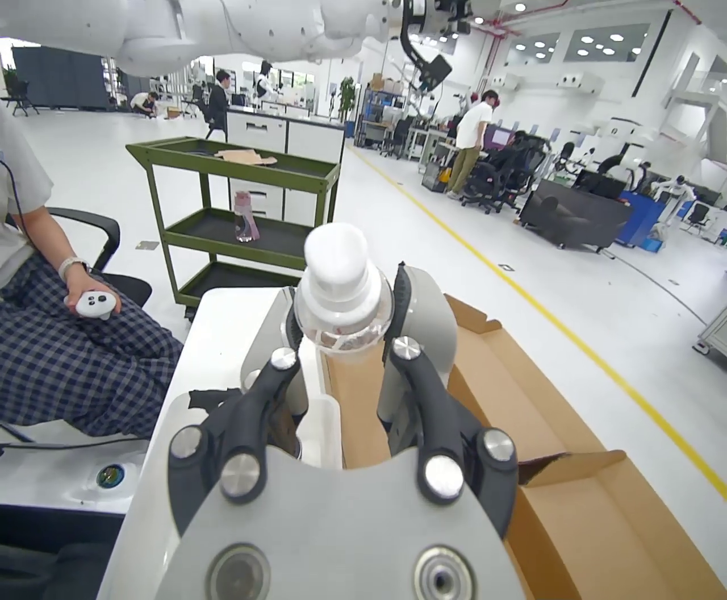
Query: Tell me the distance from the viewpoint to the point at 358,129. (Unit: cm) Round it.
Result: 556 cm or so.
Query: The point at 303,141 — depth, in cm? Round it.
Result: The point at 303,141 sits about 164 cm away.
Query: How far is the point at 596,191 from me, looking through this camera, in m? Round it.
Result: I'd say 2.78 m.
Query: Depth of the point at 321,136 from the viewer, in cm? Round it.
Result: Close to 163 cm.
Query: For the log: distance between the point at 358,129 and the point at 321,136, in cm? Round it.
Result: About 459 cm apart.
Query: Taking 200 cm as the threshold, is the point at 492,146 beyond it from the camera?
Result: yep
